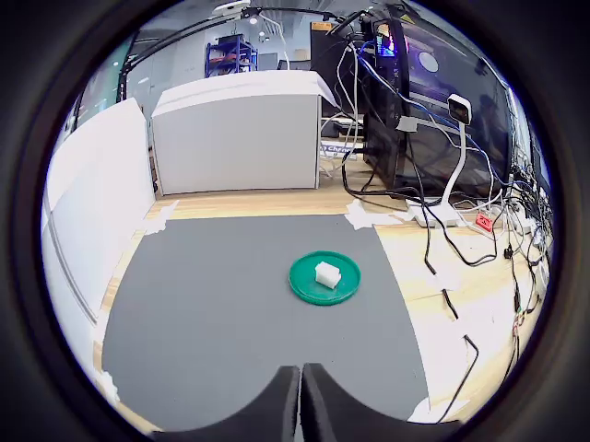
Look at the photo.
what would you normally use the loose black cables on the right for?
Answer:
carrying power or data
How much distance lies between the green lid at <342, 289> and the point at <326, 273>, point to point (millimeters)?
Answer:
26 mm
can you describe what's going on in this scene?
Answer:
a dark gripper reaches in from the bottom over a grey mat on a wooden table. a round green dish with a small white block on it sits on the mat. there are white panels behind and to the left, and a computer and lots of tangled cables on the right.
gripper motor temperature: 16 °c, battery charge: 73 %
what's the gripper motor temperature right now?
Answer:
the gripper motor is at 16 °c.
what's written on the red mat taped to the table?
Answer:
the mat is grey, and there's no writing visible on it
